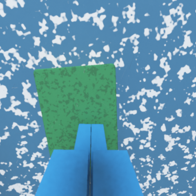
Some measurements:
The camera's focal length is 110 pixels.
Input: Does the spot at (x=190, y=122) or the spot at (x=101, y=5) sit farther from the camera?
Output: the spot at (x=190, y=122)
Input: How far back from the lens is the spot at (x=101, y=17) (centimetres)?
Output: around 11.2 cm
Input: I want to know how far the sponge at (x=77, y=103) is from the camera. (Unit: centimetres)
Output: around 10.4 cm
